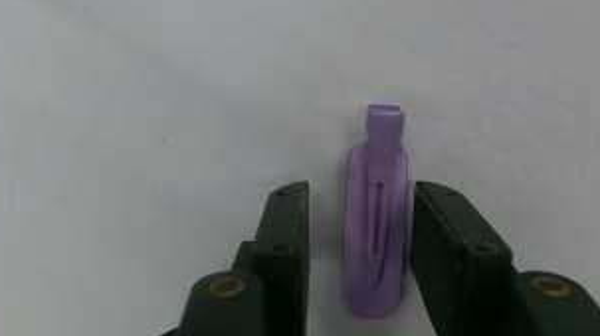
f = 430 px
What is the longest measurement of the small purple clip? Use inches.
2.0

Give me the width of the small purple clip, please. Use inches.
0.5

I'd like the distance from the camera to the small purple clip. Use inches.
3.6

